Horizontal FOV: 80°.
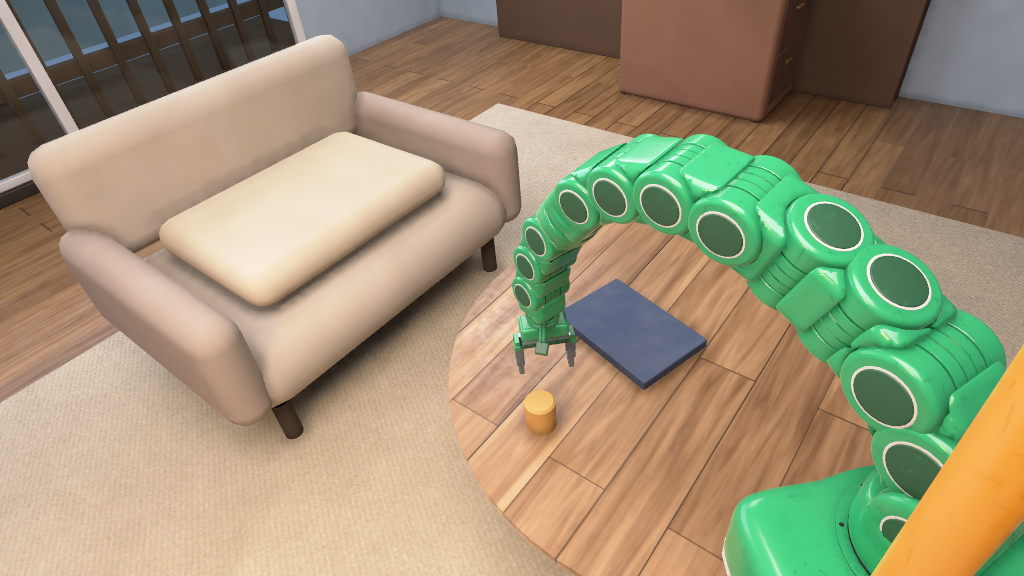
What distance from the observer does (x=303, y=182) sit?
214.1cm

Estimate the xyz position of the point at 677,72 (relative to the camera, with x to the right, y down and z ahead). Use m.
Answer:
(0.943, -1.228, 3.500)

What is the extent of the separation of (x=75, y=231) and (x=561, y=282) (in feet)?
5.451

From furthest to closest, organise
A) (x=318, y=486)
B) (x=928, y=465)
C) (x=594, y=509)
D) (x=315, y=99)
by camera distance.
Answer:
1. (x=315, y=99)
2. (x=318, y=486)
3. (x=594, y=509)
4. (x=928, y=465)

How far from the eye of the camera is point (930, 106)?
338.3 cm

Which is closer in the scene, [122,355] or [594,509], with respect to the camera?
[594,509]

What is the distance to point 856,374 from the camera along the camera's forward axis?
0.628m

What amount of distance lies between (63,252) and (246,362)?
2.626 ft

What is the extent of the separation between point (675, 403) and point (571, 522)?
38.1 centimetres

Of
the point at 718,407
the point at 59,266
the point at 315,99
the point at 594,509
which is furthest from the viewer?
the point at 59,266

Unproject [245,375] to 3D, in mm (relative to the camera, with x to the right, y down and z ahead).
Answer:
(-703, 231, 1620)

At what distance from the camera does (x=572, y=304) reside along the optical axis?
1.649 m

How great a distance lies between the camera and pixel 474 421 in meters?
1.412

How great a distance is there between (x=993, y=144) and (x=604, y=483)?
9.916 ft

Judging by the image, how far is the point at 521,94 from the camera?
12.867ft

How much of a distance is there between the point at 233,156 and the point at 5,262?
157.9cm

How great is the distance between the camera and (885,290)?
1.975ft

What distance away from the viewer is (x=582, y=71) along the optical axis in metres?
4.135

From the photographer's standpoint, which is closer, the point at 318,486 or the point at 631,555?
the point at 631,555

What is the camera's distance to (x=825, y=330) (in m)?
0.656

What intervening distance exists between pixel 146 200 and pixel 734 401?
1.908m

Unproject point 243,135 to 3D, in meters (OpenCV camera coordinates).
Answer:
(-0.970, -0.551, 2.219)

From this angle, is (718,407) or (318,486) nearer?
(718,407)
